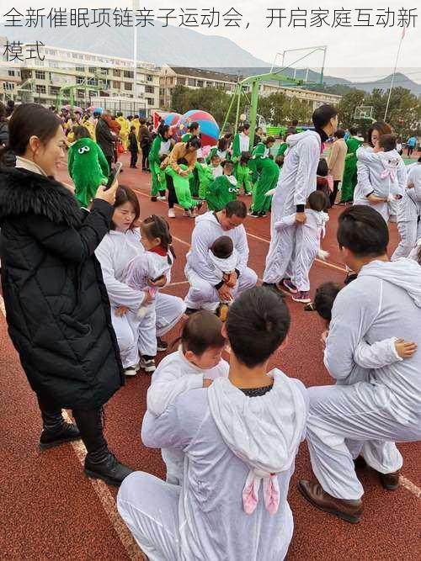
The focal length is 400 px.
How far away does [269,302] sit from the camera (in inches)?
50.9

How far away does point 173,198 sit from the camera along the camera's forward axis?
865cm

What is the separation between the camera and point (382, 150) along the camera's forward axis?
530 cm

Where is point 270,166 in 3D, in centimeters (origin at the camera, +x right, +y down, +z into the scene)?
(129, -246, 860)

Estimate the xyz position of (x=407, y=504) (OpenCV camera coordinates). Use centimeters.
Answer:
(111, 126, 226)

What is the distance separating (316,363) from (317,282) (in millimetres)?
2213

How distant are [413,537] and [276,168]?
751cm

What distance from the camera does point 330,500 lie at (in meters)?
2.16

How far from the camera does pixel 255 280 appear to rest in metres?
4.37

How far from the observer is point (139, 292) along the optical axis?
9.50ft

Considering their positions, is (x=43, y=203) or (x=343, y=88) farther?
(x=343, y=88)

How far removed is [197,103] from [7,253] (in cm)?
4930

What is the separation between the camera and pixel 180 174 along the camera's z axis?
806 centimetres

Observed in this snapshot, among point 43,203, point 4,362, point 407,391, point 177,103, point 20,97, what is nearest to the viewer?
point 43,203

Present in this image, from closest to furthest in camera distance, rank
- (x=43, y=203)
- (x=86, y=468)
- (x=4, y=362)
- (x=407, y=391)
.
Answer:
1. (x=43, y=203)
2. (x=407, y=391)
3. (x=86, y=468)
4. (x=4, y=362)

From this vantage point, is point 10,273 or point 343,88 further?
point 343,88

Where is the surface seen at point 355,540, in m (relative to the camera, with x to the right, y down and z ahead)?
(0.74, 1.32, 2.03)

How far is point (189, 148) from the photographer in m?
8.19

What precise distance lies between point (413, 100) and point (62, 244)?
43184 mm

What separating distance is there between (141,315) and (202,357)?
4.78 feet

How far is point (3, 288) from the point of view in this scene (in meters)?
1.85

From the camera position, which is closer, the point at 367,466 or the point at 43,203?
the point at 43,203

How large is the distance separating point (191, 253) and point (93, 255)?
7.22 feet
